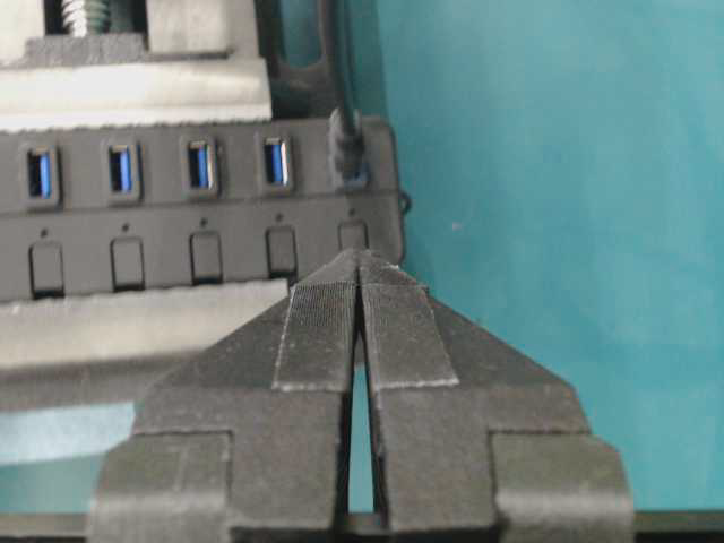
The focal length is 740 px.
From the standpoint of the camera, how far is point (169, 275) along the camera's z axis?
0.649 feet

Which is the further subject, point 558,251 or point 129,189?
point 558,251

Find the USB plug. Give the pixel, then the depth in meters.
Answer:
(344, 135), 0.172 meters

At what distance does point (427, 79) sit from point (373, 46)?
2.3 centimetres

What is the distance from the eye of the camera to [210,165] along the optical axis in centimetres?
20.1

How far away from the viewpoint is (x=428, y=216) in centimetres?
26.8

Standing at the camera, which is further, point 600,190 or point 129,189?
point 600,190

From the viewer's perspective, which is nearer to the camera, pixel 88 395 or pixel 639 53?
pixel 88 395

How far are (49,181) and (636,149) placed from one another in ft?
0.69

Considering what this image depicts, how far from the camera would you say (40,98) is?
0.20 meters

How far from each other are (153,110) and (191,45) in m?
0.04

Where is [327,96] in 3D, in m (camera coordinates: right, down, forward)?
(-0.011, -0.064, 0.256)

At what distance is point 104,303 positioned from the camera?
0.639 ft

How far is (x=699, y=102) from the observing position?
28.8 cm

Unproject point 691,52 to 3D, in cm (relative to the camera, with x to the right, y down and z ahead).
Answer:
(13.2, -9.0, 28.9)

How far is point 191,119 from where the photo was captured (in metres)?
0.20

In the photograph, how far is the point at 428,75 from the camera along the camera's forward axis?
0.27m

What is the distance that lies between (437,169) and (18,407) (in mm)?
160
